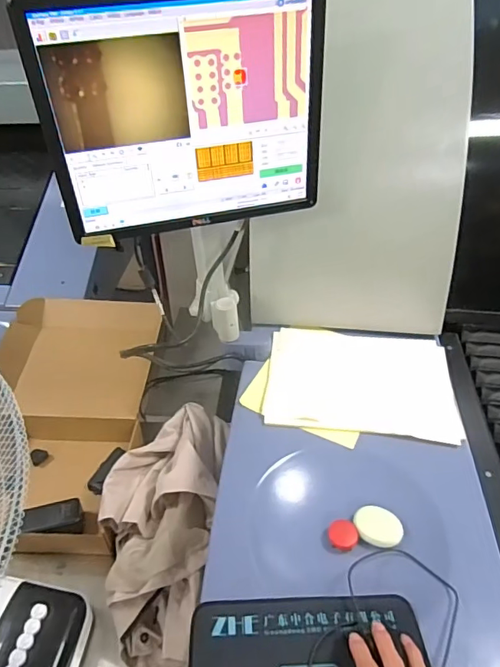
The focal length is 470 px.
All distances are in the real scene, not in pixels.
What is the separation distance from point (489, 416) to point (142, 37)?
2.465 feet

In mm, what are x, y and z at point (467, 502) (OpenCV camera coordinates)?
(300, 232, 668)

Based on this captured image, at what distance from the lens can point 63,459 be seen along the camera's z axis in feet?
3.48

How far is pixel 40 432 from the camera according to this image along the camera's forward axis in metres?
1.07

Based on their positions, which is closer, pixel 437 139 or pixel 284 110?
pixel 284 110

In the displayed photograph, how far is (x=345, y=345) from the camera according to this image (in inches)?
36.57

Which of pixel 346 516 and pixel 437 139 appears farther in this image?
pixel 437 139

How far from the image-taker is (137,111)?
59.0 cm

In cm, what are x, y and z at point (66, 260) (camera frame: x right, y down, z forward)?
(-51.8, -20.6, 129.7)

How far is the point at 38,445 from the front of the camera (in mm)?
1059

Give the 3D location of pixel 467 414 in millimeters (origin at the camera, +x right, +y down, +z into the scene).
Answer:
(353, 130, 779)

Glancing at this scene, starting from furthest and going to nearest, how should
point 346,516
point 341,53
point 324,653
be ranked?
point 341,53, point 346,516, point 324,653

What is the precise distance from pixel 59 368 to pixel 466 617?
993mm

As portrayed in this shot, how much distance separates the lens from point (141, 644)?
30.14 inches

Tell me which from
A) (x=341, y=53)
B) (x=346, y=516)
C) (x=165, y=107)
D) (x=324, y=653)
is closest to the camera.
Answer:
(x=324, y=653)

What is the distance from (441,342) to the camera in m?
0.91

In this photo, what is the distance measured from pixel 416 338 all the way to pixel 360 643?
1.851ft

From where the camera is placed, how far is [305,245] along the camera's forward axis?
880 millimetres

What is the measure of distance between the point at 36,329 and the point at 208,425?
1.805 feet

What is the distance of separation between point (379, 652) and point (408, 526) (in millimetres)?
193

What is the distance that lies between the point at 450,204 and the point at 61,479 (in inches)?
37.28

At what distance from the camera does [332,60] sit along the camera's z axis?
0.75 m

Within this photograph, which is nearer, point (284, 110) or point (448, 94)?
point (284, 110)
